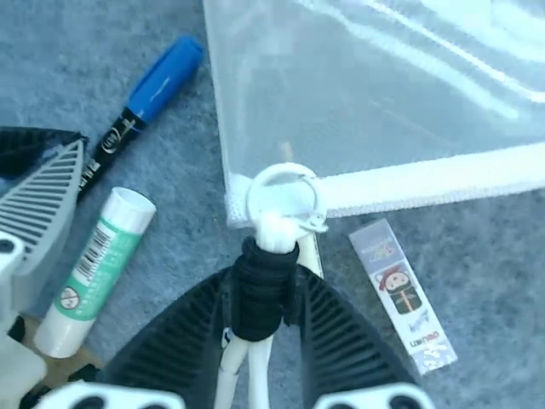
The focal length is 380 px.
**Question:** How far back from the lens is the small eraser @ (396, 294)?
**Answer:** Somewhere near 150 millimetres.

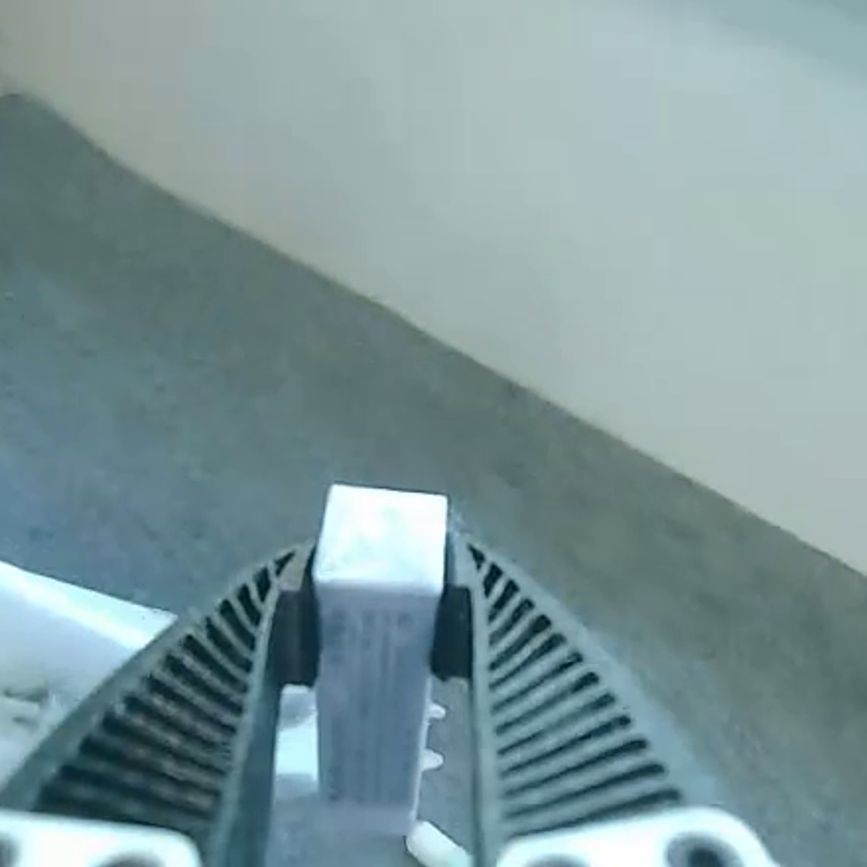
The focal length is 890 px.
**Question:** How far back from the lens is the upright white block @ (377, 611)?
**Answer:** Somewhere near 123 millimetres.

